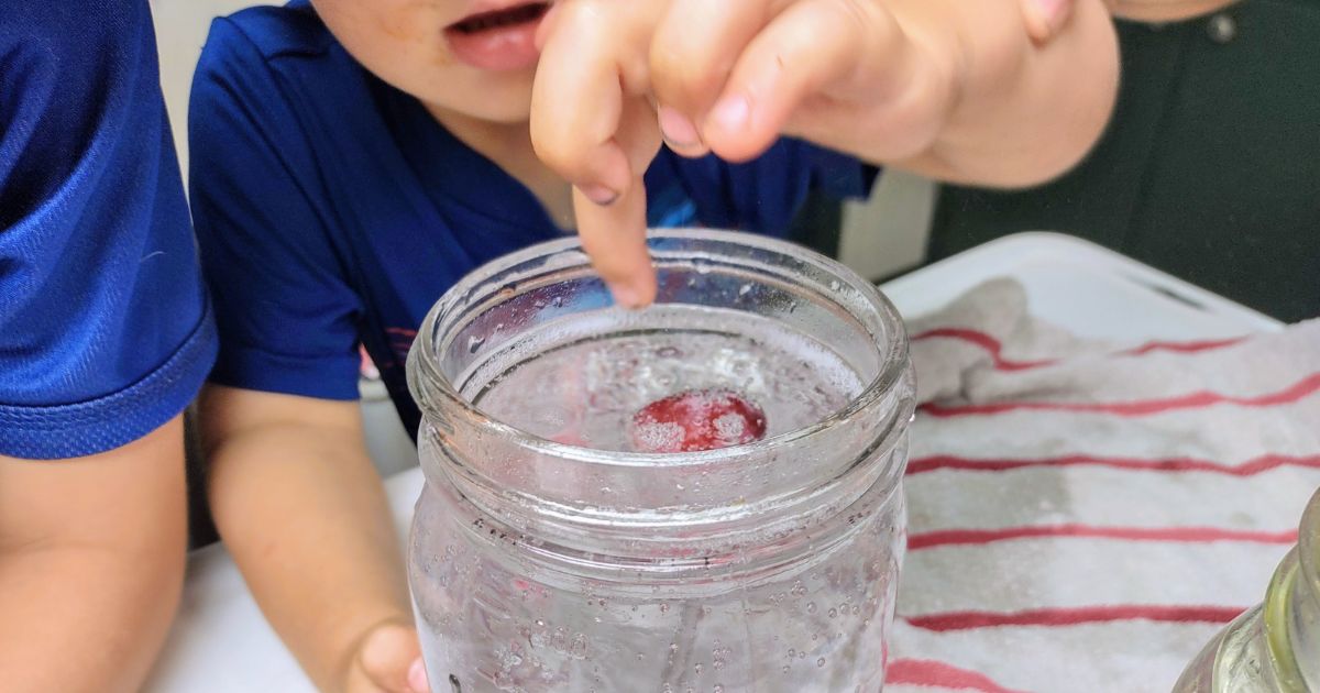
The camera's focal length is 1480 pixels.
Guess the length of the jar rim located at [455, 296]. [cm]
8.6 centimeters

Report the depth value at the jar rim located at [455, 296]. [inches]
10.7 inches

